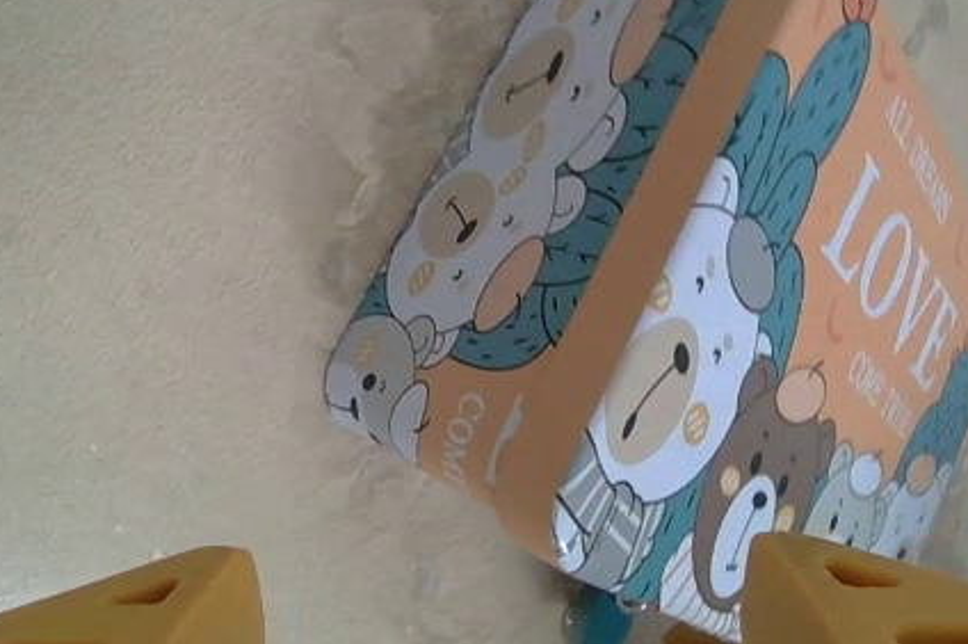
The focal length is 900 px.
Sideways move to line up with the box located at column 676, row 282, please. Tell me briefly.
Probably 0.029 metres right.
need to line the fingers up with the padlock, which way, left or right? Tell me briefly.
It's right for the padlock.
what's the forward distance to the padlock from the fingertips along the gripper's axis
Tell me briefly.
Estimated 0.119 metres.
